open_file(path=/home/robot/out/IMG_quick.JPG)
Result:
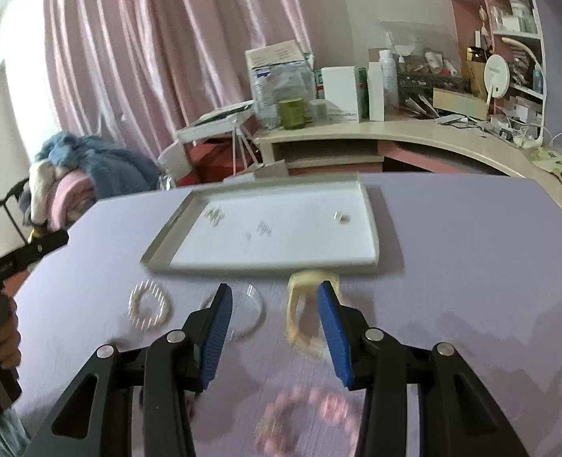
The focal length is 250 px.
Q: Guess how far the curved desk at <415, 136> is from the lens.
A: The depth is 579 millimetres.
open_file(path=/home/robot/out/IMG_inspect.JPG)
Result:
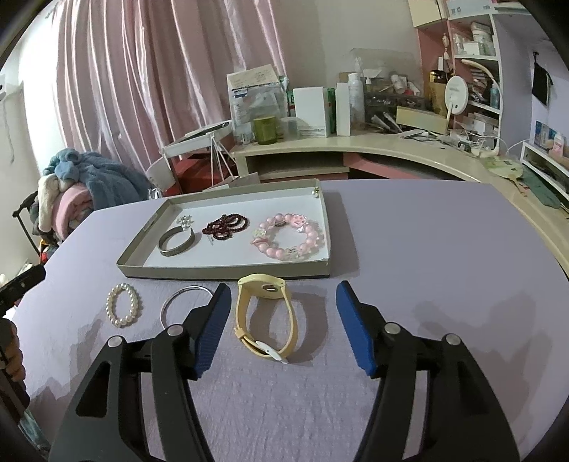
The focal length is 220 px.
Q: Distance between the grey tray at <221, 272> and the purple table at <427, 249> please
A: 248 millimetres
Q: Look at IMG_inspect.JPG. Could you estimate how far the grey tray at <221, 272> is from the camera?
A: It's 229 millimetres away.
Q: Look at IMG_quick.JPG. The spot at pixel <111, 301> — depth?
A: I'd say 279 millimetres.
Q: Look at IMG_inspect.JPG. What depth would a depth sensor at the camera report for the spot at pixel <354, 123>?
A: Close to 819 millimetres.
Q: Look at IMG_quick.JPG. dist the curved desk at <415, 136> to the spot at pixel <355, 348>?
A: Somewhere around 682 millimetres.
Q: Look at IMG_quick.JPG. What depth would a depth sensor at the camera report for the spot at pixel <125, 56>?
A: Looks like 815 millimetres.
